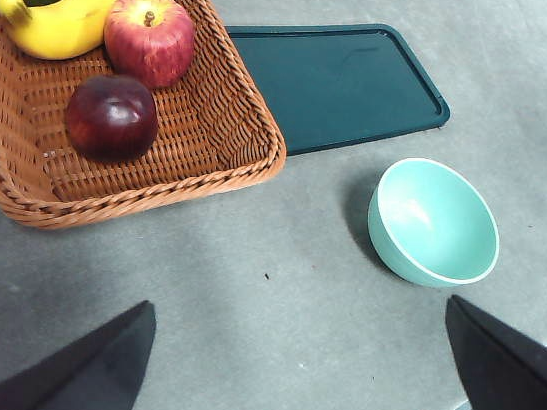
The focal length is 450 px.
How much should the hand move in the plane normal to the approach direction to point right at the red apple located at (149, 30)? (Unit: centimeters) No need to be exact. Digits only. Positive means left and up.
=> (+12, +7)
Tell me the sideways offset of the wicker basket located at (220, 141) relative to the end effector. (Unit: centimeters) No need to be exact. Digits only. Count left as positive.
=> +7
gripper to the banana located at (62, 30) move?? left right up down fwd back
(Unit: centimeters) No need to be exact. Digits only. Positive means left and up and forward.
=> (+18, +7, +26)
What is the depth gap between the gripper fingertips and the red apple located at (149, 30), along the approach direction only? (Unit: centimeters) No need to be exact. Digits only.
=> 26
